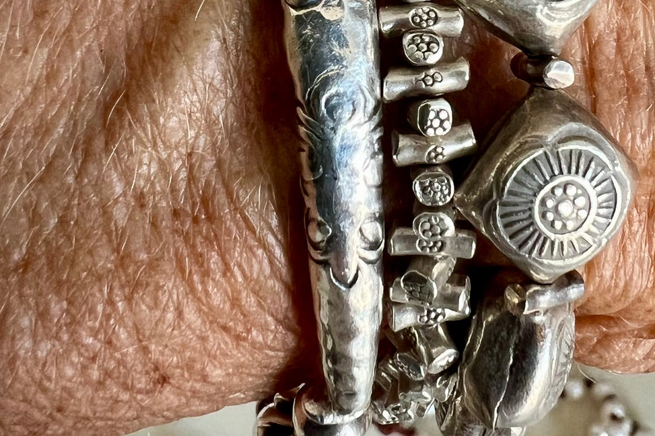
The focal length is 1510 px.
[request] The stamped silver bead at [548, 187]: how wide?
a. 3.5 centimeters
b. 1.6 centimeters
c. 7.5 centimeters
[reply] b
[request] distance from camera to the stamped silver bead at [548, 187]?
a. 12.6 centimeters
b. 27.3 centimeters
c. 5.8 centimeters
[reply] a
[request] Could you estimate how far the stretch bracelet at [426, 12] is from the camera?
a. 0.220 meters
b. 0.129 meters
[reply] b
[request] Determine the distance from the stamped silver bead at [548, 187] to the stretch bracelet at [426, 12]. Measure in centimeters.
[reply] 1.8 centimeters.
